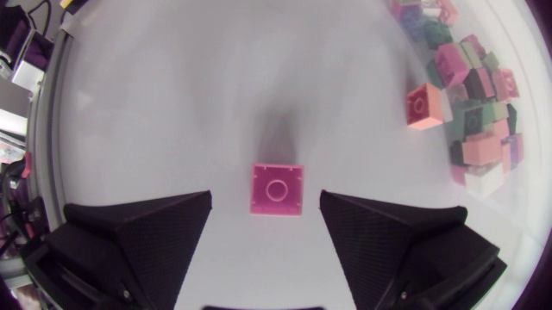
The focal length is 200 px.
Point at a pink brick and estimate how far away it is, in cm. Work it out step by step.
Position in the image: (277, 179)
Opposite edges: (252, 188), (301, 191)
Size in pixels = √((301 − 252)² + (191 − 188)²) = 49 px
Actual size ≈ 3.0 cm
Distance = focal length × actual size / size in pixels = 200 × 3.0 / 49 = 12.2 cm
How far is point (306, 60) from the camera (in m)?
0.152
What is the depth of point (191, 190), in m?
0.139
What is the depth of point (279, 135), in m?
0.144
